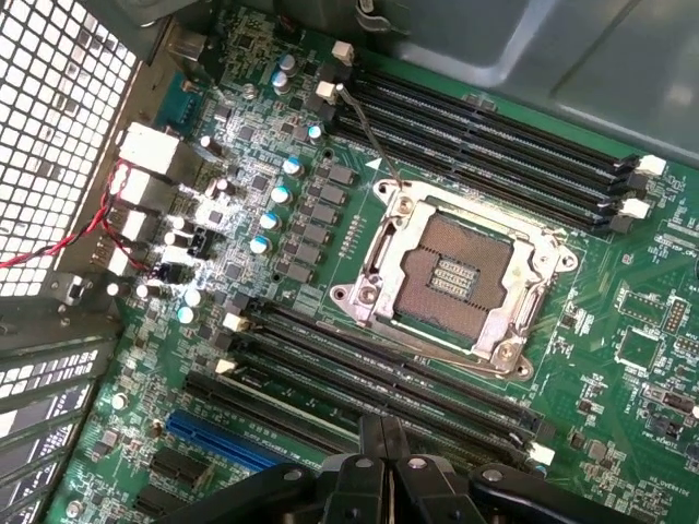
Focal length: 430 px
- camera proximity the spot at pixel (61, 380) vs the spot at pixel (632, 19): spot at pixel (632, 19)
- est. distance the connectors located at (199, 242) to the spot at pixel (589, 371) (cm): 19.7
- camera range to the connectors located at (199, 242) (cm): 21.0
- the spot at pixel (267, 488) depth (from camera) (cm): 9.3
